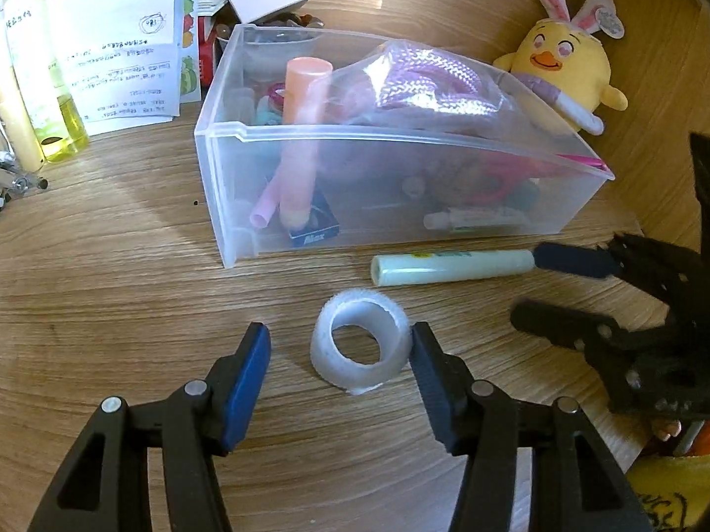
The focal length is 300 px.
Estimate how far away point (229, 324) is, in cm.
12.7
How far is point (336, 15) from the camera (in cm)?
28.0
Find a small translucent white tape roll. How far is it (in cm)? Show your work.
Location: (371, 311)
Edges: (338, 386), (385, 295)
Size in pixels = sqrt((385 - 338)**2 + (386 - 295)**2) = 102 px
True size ~ 4.0 cm
Depth = focal length * true size / size in pixels = 300 * 4.0 / 102 = 11.8 cm
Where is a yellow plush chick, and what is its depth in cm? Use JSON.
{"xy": [561, 52], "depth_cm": 24.2}
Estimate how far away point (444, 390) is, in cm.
7.7
